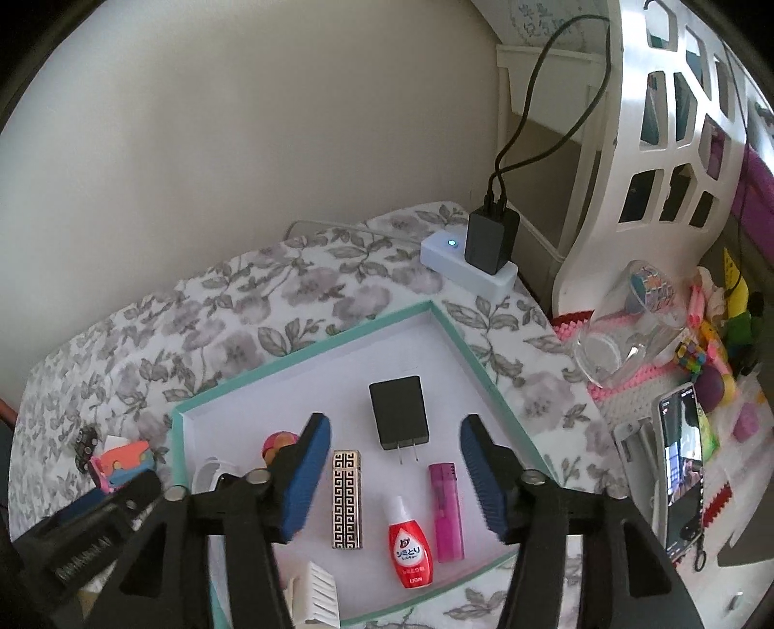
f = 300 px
### Were the photo printed and hung upside down on a wall, which of the black charger or the white clip would be seen nearer the ceiling?
the white clip

### Would denying that the pink lighter seen at x=445, y=508 is to the right of the white clip be a mistake?
yes

### For which would a laser rangefinder at the camera measure a longer light flight time: the plugged black adapter or the white clip?
the plugged black adapter

### Which object has less sideways clearance from the picture's right border, the patterned lighter seen at x=345, y=498 or the plugged black adapter?
the plugged black adapter

### Which way would a fan aimed from the white clip at the pink lighter seen at x=445, y=508 push the air, left or right as seen by the camera?
right

